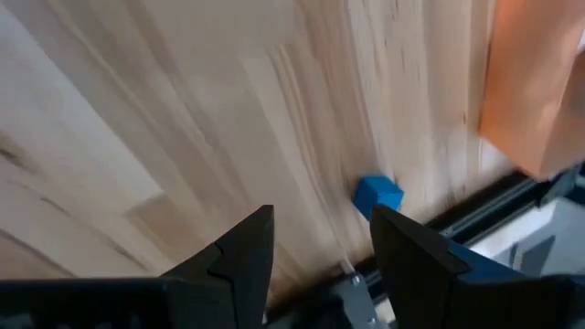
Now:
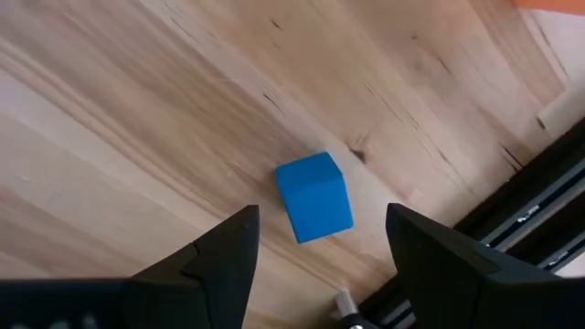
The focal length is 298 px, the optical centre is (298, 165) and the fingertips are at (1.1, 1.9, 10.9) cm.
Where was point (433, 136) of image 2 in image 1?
[426, 185]
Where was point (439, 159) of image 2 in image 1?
[423, 195]
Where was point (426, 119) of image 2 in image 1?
[428, 175]
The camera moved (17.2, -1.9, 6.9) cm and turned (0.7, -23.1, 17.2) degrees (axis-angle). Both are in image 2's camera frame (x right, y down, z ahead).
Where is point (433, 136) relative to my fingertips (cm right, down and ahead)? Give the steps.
Match in image 1: (426, 185)
Lens distortion: small
With the camera's turn undone = (426, 185) rotated by (-0.7, 23.1, -17.2) degrees = (609, 122)
Shift in x = 609 − 433 = 176 px
Pixels from centre = 609 − 298 = 311 px
Depth = (focal length × move right − pixels from centre × move ahead) / shift = (298 × 17.2 − 311 × 6.9) / 176 = (5125.6 − 2145.9) / 176 = 2979.7 / 176 = 16.9 cm
Right of the camera = (x − centre x) × depth / focal length = (433 − 298) × 16.9 / 298 = 7.7 cm
Down from the camera = (y − centre y) × depth / focal length = (136 − 165) × 16.9 / 298 = -1.6 cm
From the fingertips = (right, down, depth) − fingertips = (7.7, -1.6, 16.9) − (1.1, 1.9, 10.9) = (6.6, -3.5, 6.0) cm
Is that point where the fingertips would close? no
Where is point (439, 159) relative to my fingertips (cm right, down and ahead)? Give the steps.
Match in image 1: (423, 195)
Lens distortion: small
With the camera's turn undone = (423, 195) rotated by (-0.7, 23.1, -17.2) degrees = (609, 136)
Shift in x = 609 − 439 = 170 px
Pixels from centre = 609 − 298 = 311 px
Depth = (focal length × move right − pixels from centre × move ahead) / shift = (298 × 17.2 − 311 × 6.9) / 170 = (5125.6 − 2145.9) / 170 = 2979.7 / 170 = 17.5 cm
Right of the camera = (x − centre x) × depth / focal length = (439 − 298) × 17.5 / 298 = 8.3 cm
Down from the camera = (y − centre y) × depth / focal length = (159 − 165) × 17.5 / 298 = -0.4 cm
From the fingertips = (right, down, depth) − fingertips = (8.3, -0.4, 17.5) − (1.1, 1.9, 10.9) = (7.2, -2.3, 6.6) cm
Is that point where the fingertips would close? no
